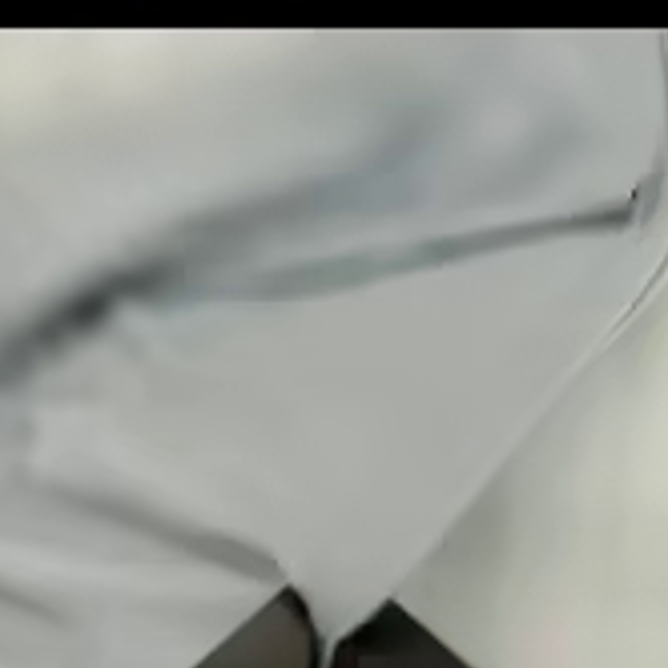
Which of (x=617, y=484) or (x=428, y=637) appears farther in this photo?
(x=617, y=484)

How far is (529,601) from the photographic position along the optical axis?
0.400 m

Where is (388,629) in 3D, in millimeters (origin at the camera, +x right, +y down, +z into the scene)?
(9, 51, 157)

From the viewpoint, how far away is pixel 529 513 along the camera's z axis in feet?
1.316

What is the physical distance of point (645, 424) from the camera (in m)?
0.382

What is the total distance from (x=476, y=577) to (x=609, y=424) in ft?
0.297

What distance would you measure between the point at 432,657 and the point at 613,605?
26.8 cm

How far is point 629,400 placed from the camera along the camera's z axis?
15.13 inches

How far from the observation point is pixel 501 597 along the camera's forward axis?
0.406 metres

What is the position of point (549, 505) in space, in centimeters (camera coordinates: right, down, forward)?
(9.4, 7.4, 39.8)

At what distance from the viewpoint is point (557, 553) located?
1.299 ft

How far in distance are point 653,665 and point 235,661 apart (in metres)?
0.292

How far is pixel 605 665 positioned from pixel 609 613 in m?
0.023

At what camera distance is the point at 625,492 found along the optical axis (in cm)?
38.4

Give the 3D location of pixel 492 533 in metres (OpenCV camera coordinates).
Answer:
(0.071, 0.089, 0.406)

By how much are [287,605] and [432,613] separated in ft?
0.859

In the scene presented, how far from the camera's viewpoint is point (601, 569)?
1.270 feet

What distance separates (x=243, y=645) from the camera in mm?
147

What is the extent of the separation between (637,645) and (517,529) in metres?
0.069
